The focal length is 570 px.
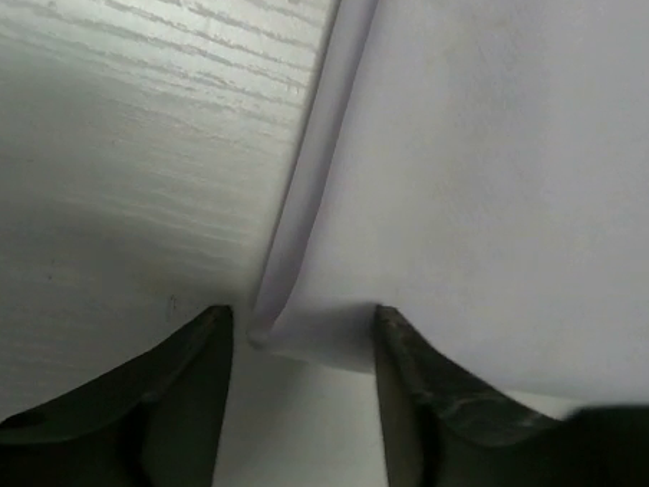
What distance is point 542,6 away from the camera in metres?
0.17

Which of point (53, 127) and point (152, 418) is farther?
point (53, 127)

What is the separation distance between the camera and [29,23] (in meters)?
0.12

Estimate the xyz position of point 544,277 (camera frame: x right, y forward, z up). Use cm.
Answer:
(7.7, 19.6, -1.2)

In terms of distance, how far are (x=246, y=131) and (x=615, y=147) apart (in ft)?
0.43

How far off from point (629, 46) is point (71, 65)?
168mm

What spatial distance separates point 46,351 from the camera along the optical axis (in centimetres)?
13.3

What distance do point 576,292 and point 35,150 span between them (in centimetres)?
18.0

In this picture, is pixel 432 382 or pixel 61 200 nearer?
pixel 432 382

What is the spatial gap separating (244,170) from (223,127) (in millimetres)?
12

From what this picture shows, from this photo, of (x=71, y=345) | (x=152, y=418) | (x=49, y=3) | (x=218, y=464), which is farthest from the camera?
(x=218, y=464)

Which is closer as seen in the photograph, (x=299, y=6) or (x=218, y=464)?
(x=299, y=6)

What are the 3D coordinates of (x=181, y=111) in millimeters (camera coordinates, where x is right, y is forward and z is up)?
(-33, 132, 31)

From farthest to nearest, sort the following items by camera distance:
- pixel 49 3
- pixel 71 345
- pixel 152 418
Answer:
pixel 71 345 > pixel 49 3 > pixel 152 418

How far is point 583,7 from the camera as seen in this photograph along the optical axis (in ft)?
0.56

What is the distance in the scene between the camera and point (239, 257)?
5.80 inches

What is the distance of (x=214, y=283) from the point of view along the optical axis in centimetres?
14.6

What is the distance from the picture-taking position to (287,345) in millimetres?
158

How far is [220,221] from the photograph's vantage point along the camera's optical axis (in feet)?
0.47

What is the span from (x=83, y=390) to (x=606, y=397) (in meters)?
0.21

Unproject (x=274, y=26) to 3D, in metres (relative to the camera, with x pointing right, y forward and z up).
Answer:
(-0.012, 0.135, 0.052)

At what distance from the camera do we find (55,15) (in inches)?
4.57
